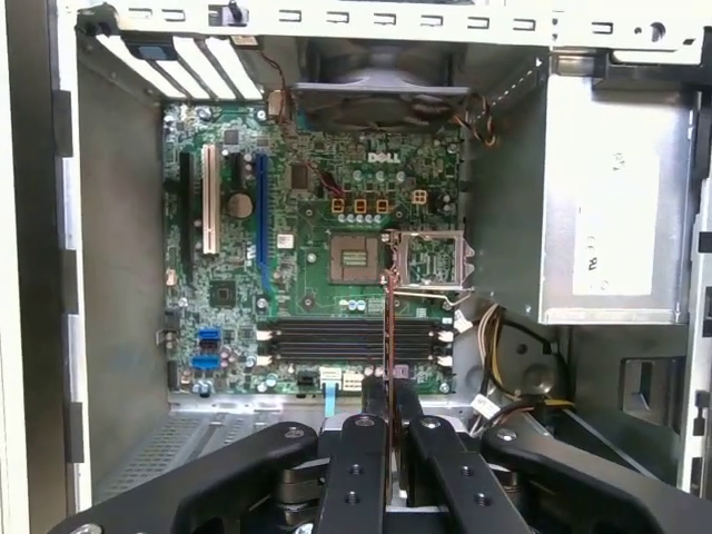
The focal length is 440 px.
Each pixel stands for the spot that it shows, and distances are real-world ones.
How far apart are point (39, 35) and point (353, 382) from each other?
298 mm

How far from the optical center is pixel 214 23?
0.661 feet

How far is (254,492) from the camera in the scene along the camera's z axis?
0.312 feet

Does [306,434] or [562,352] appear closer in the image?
[306,434]

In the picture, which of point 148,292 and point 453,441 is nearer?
point 453,441

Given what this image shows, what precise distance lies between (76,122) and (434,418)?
0.693 ft

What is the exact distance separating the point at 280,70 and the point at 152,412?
0.904 feet

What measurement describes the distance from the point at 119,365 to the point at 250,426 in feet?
0.38

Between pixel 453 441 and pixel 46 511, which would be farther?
pixel 46 511

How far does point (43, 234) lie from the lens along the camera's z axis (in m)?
0.21

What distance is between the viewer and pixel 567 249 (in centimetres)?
23.0

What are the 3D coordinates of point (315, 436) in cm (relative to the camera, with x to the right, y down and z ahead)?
(-1.0, 4.0, 10.7)

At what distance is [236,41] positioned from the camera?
21.7 cm

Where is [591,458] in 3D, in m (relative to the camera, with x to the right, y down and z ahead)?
(0.051, 0.040, 0.094)

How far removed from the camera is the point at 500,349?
1.274 ft

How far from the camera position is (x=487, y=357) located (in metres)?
0.38

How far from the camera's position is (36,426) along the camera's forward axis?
0.701ft

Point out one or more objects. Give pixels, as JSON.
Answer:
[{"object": "ram", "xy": [386, 329]}]
